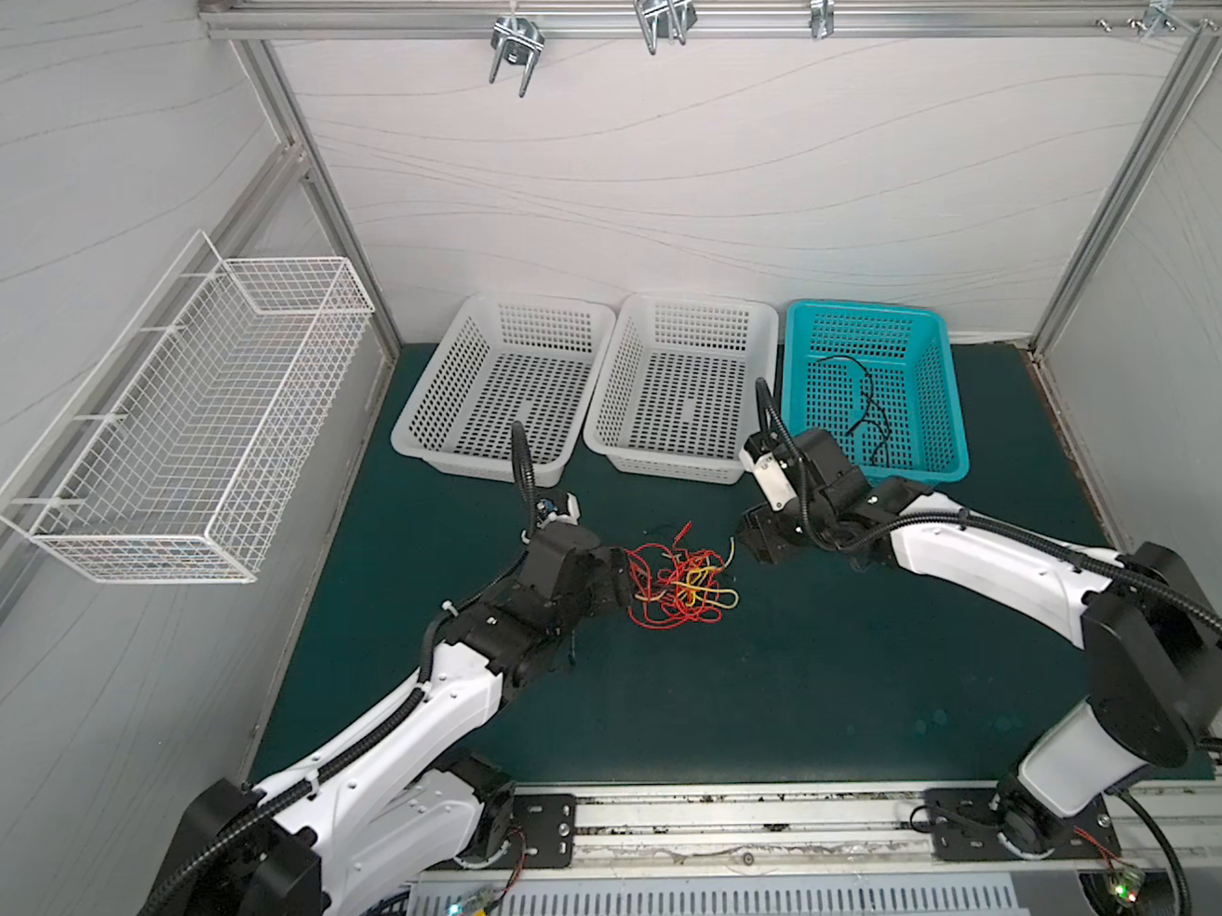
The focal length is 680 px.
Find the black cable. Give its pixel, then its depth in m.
(872, 403), 1.159 m
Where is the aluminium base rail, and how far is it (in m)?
(670, 818), 0.766 m
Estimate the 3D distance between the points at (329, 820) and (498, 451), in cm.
69.3
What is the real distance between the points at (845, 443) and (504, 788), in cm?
69.1
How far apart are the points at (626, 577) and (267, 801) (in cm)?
40.0
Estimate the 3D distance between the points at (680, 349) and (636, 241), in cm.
21.5
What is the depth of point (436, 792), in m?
0.619
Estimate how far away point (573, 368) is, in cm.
120.6
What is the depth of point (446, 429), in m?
1.092
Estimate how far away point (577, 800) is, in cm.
78.7
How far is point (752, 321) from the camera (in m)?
1.183
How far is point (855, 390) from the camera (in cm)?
117.9
